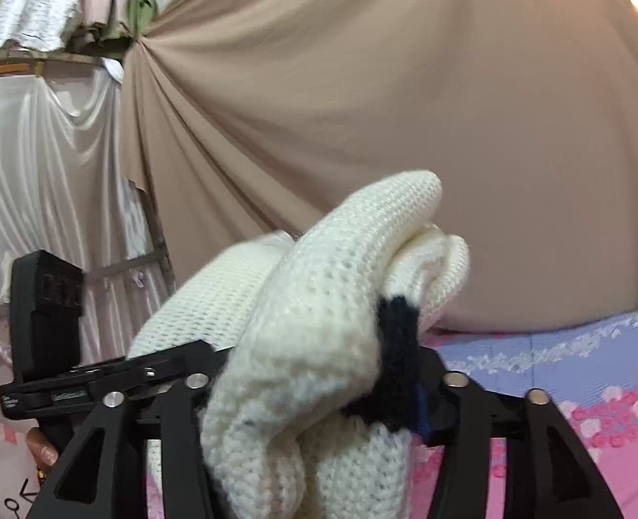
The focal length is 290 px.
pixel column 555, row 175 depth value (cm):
34.4
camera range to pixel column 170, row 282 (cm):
75.5
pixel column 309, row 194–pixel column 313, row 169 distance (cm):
4.8
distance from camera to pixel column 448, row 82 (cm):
37.6
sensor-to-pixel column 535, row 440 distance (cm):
4.7
